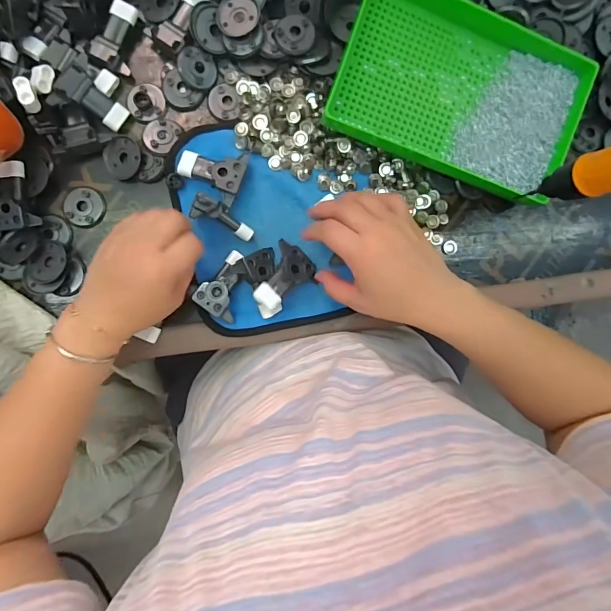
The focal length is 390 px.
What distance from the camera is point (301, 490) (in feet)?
0.836

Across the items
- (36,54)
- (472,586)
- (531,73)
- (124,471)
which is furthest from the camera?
(124,471)

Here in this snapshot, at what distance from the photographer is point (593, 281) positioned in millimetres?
437

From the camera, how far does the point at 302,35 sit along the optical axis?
1.199 feet

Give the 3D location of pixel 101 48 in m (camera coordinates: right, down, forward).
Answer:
(-0.204, -0.256, 0.359)

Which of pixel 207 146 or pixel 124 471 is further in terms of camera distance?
pixel 124 471

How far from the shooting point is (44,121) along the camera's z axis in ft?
1.145

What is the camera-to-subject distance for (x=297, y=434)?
29.0cm

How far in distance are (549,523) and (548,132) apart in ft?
1.173

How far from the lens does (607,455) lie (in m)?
0.288

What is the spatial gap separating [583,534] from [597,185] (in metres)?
0.227

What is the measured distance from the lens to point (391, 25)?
36.7 cm

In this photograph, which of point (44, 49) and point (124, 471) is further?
point (124, 471)

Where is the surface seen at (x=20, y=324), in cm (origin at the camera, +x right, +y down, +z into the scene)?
(-27.9, 1.7, 36.8)

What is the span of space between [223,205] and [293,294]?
0.114 meters

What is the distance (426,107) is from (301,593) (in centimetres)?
40.8

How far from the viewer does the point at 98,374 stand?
1.030 ft

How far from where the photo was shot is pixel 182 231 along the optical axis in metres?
0.309

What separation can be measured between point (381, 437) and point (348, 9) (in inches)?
15.75

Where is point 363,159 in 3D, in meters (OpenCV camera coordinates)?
(0.059, -0.152, 0.396)

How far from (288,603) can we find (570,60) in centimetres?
51.0

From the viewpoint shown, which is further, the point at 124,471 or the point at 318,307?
the point at 124,471

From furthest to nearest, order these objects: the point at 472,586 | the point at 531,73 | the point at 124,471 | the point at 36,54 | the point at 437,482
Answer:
the point at 124,471 > the point at 531,73 > the point at 36,54 > the point at 437,482 > the point at 472,586
